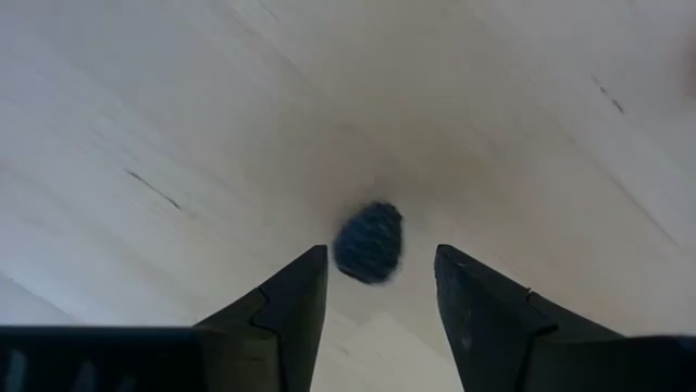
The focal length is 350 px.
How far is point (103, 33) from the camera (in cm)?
11.5
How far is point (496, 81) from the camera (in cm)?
11.6
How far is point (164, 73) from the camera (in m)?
0.12
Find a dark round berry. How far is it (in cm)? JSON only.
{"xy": [368, 242], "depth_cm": 12.7}
